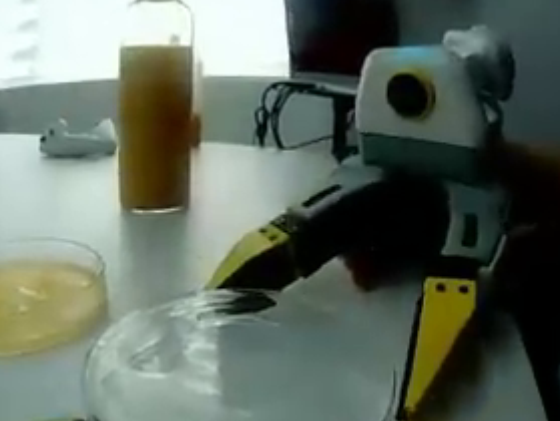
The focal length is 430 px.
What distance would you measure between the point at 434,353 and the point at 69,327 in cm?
15.6

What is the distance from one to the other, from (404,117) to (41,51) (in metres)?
1.855

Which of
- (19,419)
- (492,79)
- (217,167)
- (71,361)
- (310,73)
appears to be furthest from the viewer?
(310,73)

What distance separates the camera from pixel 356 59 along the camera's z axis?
96.0 cm

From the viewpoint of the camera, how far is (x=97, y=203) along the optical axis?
0.385m

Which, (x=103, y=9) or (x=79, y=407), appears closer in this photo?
(x=79, y=407)

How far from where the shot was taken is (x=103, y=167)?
55.8cm

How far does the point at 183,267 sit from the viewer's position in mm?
256

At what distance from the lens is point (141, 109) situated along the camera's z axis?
1.138 feet

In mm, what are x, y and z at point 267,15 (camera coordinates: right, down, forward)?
(-23, -619, 1245)

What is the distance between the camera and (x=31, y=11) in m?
1.528

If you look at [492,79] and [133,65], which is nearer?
[492,79]

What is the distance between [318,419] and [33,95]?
1.920m

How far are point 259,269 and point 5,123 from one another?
2010 millimetres

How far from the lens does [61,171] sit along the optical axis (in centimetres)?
52.7

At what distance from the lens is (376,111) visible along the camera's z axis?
0.214m

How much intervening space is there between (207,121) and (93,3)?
0.733 meters

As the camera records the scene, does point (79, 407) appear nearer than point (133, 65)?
Yes

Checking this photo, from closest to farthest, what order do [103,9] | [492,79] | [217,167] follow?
[492,79] < [217,167] < [103,9]

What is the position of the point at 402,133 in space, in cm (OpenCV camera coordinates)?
(6.3, -4.0, 20.8)

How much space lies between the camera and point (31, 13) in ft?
5.025

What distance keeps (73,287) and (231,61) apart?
122.9 cm

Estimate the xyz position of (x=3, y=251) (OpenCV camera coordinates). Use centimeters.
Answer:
(-19.5, 2.6, 25.4)
